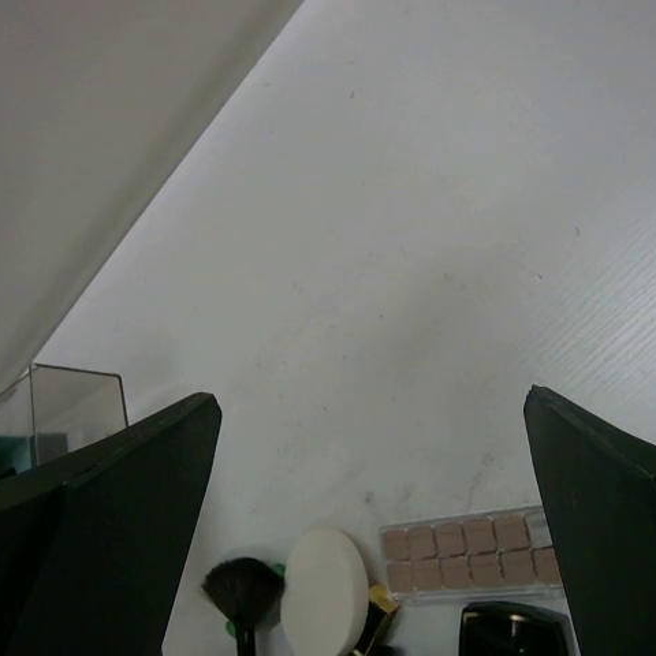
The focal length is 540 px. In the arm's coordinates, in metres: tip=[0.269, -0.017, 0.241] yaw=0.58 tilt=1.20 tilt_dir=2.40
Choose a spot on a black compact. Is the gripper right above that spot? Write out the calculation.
Black compact: pixel (494, 627)
Spot straight below the gripper: (576, 439)
Error right in the picture: about -0.053 m
Error up in the picture: about -0.109 m
Picture right, in the arm's axes = (cos(yaw), sin(yaw)) = (cos(0.58), sin(0.58)) = (0.836, 0.548)
Picture up, in the arm's axes = (-sin(yaw), cos(yaw)) = (-0.548, 0.836)
Move = error right * picture right + error up * picture up = -0.053 * (0.836, 0.548) + (-0.109) * (-0.548, 0.836) = (0.015, -0.120) m
Target = tip + move = (0.269, -0.017) + (0.015, -0.120) = (0.284, -0.137) m
Length of the move = sqrt(0.015^2 + (-0.120)^2) = 0.121 m
Lined up (within 0.02 m)? 0.121 >= 0.02, so no
